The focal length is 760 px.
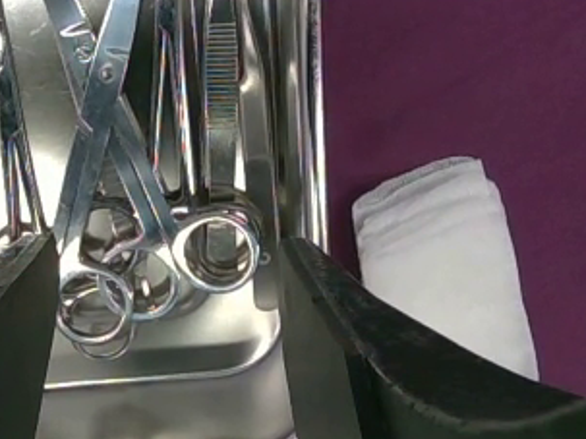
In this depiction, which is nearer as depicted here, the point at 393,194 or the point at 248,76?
the point at 248,76

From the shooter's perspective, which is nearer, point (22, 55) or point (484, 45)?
point (22, 55)

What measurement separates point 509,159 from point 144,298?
0.425 ft

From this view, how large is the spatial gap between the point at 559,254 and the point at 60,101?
0.177m

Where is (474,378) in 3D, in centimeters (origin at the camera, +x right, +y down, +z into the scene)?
(1.8, 1.6, 8.2)

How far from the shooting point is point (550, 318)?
285 mm

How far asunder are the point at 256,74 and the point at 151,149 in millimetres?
40

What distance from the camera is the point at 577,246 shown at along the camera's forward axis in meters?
0.276

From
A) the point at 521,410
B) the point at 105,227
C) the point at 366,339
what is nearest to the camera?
the point at 521,410

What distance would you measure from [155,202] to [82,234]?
2.6cm

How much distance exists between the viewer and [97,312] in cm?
24.9

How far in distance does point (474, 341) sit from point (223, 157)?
105mm

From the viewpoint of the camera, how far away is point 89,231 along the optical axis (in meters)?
0.242

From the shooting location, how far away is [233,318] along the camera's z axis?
10.51 inches

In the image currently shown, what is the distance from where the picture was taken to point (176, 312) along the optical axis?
0.260m

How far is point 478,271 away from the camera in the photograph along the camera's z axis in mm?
259

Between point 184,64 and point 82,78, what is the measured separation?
0.103 ft

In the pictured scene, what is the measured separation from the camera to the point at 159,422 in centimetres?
25.4

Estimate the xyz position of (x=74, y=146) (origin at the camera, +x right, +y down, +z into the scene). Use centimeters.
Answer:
(-6.7, -2.2, 22.5)

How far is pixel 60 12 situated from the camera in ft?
0.693

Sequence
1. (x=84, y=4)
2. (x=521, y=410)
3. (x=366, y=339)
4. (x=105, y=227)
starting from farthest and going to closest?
(x=105, y=227) → (x=84, y=4) → (x=366, y=339) → (x=521, y=410)

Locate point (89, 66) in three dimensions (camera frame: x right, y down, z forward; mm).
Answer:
(-60, -45, 216)

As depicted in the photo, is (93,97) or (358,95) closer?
(93,97)
